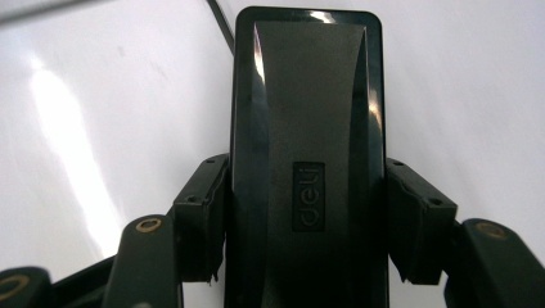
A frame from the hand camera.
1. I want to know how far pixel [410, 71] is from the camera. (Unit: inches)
5.5 in
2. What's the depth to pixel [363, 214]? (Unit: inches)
3.0 in
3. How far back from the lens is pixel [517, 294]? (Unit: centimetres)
4.6 cm
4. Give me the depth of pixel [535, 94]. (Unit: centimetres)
15.0 cm
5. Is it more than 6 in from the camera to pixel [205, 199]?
No
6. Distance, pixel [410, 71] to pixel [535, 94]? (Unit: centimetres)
7.4 cm
